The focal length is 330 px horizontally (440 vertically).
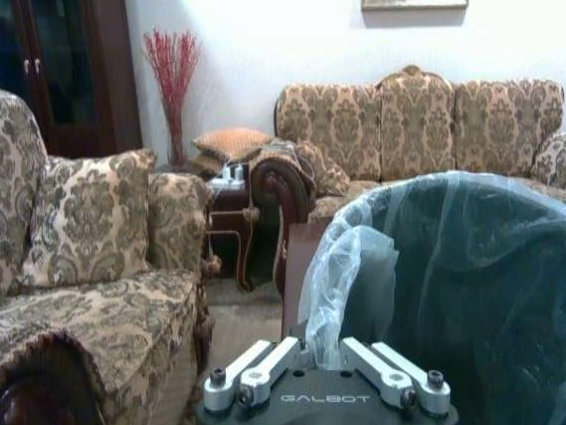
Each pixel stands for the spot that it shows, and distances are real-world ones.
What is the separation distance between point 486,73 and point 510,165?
654 millimetres

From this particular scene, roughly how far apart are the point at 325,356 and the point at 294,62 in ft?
8.745

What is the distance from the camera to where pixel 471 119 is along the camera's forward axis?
2.323 metres

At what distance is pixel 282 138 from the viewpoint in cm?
244.8

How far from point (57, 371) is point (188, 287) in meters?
0.588

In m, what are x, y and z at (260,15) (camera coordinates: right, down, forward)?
(-0.178, -1.165, 2.592)

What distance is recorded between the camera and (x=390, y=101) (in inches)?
94.10

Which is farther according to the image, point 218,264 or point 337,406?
point 218,264

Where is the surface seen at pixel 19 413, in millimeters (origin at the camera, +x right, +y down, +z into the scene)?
(-444, 255, 556)

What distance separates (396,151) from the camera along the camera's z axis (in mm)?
2379

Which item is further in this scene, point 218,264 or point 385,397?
point 218,264

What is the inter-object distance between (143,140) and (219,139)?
2.711 ft

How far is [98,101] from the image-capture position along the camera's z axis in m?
2.374

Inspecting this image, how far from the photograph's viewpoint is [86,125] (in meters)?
2.414

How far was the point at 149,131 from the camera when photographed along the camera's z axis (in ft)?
9.256

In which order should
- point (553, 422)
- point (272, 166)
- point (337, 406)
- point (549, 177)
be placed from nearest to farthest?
point (337, 406) < point (553, 422) < point (272, 166) < point (549, 177)

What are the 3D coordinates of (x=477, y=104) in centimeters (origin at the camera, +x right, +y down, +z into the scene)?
(143.4, -59.8, 231.4)

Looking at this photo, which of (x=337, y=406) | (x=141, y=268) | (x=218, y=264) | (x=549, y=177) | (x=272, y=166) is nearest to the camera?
(x=337, y=406)

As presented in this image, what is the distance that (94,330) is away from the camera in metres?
0.949

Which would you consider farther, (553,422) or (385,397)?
(553,422)

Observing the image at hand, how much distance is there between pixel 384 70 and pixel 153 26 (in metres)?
1.872

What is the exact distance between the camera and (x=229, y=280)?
2.255 meters

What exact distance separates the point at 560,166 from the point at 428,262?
2526 mm
